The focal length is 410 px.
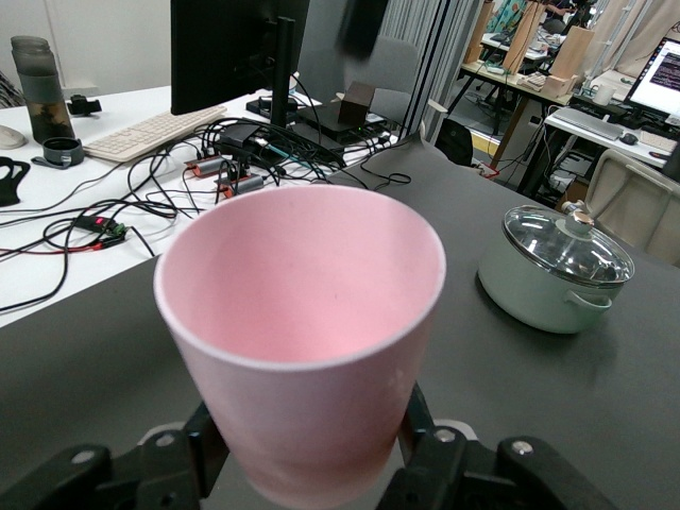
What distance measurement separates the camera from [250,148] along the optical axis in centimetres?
99.6

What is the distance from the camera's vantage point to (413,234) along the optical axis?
11.8cm

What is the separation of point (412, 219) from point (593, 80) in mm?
2854

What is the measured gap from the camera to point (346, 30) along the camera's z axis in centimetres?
21.1

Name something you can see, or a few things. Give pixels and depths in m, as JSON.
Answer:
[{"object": "cup", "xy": [302, 318], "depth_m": 0.157}]

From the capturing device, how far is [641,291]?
3.037 feet

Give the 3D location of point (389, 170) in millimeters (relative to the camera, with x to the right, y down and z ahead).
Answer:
(128, -248, 1146)

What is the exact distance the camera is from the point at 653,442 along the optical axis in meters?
0.615

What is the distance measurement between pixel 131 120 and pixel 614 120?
2.229 meters

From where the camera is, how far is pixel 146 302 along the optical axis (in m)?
0.634

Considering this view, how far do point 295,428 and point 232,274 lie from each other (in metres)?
0.057

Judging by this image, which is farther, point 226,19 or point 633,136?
point 633,136

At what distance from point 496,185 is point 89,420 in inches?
44.60

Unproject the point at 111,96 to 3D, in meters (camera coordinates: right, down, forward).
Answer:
(-0.674, -0.474, 1.185)

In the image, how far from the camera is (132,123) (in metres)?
1.075

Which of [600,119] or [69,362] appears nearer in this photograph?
[69,362]

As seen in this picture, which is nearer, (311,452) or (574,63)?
(311,452)

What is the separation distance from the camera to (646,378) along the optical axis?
28.16 inches
